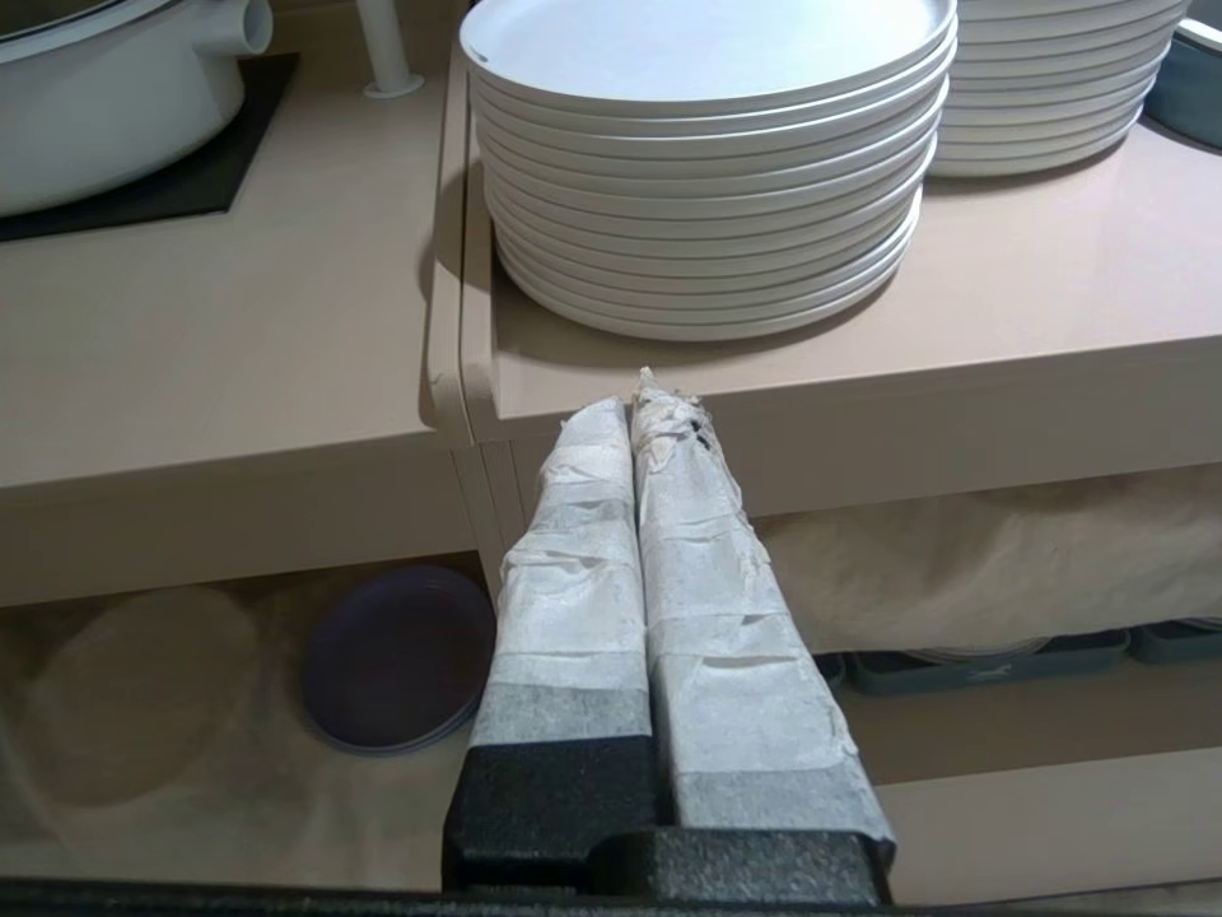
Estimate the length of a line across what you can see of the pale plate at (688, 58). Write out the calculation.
Physical size ≈ 19.7 cm
Opposite edges: (467, 58), (919, 58)
Size in the image = 919 − 467 = 452 px
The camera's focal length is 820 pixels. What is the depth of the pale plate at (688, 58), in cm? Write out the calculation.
Distance = focal length × physical size / size in the image = 820 × 19.7 / 452 = 35.7 cm
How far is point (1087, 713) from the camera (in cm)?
73.8
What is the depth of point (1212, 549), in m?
0.666
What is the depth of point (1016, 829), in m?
0.799
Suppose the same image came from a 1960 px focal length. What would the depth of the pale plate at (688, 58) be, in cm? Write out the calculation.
Distance = focal length × physical size / size in the image = 1960 × 19.7 / 452 = 85.4 cm
